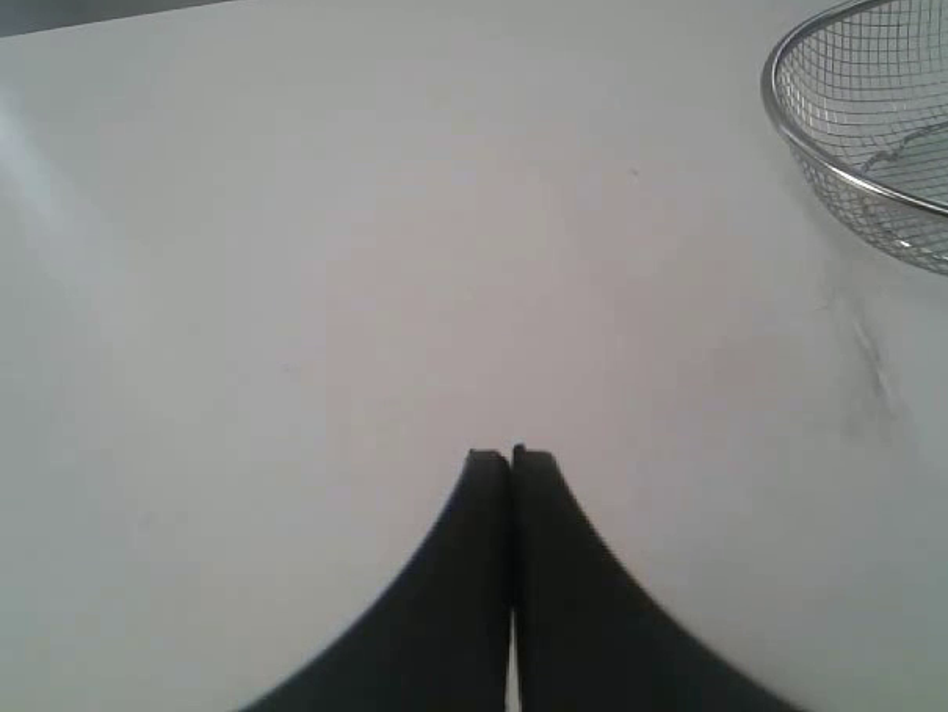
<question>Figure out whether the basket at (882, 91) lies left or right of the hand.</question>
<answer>From what I can see, right.</answer>
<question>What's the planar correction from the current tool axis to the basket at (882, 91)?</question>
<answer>Move the gripper 8.2 inches right and 1.2 inches up.</answer>
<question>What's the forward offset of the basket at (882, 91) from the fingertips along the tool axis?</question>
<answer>Close to 13.3 inches.</answer>
